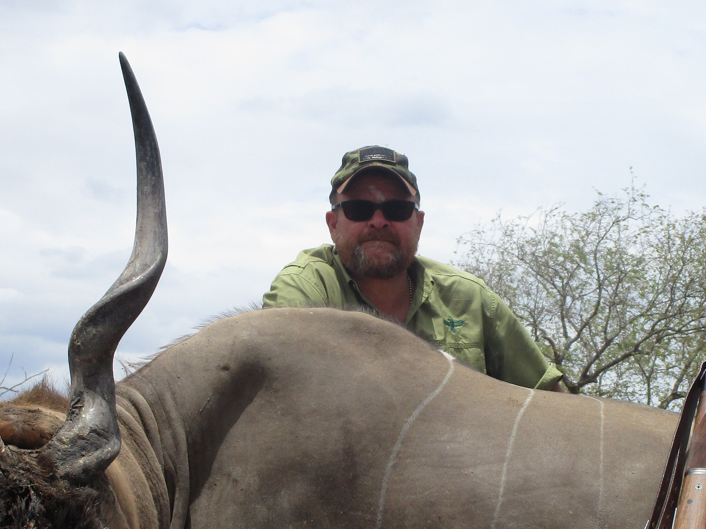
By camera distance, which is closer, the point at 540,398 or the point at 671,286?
the point at 540,398

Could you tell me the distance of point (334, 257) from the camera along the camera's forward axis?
5.95m

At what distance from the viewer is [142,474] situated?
356 centimetres

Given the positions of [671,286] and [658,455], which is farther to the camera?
[671,286]

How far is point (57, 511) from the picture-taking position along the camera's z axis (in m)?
2.81

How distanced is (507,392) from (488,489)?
50cm

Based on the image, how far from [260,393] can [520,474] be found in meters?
0.94

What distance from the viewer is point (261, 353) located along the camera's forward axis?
155 inches

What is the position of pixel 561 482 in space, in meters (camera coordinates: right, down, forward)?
(0.70, 0.73, 3.66)

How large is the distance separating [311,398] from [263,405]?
168 mm

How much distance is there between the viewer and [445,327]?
5.70 m

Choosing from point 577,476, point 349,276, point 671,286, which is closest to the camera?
point 577,476

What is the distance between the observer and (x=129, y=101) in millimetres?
3875

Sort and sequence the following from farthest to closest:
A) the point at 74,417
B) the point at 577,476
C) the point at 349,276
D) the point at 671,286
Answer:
the point at 671,286 > the point at 349,276 > the point at 577,476 > the point at 74,417

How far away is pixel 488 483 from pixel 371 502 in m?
0.40

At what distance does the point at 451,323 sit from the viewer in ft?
18.7

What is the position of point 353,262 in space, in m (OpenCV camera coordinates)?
(0.01, -0.01, 5.80)

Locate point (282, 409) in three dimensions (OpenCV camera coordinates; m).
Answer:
(-0.24, 0.50, 3.81)

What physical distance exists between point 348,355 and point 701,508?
4.43 ft

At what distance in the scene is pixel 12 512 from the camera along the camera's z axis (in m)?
2.77

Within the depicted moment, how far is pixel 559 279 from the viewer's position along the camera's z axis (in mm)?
26458

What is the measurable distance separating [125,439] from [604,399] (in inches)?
68.7

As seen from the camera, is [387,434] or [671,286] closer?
[387,434]
